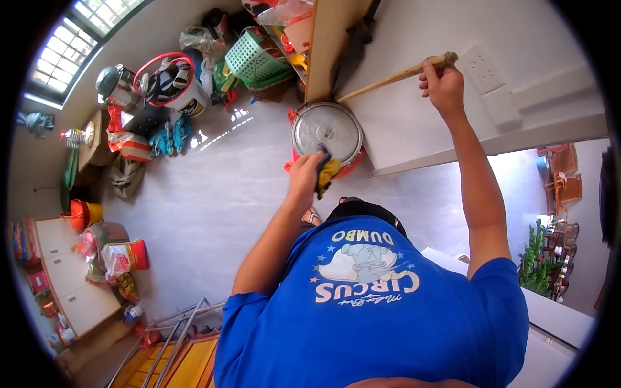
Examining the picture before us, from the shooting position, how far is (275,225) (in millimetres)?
391

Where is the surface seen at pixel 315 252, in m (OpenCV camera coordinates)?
(0.004, 0.101, 0.361)

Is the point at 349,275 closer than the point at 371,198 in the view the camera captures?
Yes

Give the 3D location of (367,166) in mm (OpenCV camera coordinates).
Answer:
(401, -226, 1414)

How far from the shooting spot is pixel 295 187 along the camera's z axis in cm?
39.3

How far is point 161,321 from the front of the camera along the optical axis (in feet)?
3.742

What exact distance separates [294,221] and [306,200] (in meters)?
0.050

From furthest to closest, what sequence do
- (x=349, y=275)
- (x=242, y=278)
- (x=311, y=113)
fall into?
(x=311, y=113), (x=242, y=278), (x=349, y=275)

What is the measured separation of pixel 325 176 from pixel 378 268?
243mm

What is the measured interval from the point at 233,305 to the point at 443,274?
0.353m

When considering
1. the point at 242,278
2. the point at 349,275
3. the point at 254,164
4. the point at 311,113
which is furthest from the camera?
the point at 254,164

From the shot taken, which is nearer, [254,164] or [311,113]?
[311,113]

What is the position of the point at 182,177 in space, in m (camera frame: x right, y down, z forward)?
(-1.078, -0.164, 1.384)

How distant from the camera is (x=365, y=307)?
20.5cm

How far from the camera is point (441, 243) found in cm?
152.8

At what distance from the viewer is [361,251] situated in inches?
13.12

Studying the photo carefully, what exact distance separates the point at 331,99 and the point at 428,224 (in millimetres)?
1268

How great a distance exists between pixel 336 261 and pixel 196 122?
4.950 feet

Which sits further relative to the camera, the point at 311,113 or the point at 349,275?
the point at 311,113

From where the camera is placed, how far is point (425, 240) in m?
1.500

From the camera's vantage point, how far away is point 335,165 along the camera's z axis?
1.625 ft

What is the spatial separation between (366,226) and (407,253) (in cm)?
10.8

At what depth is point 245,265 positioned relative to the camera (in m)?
0.382
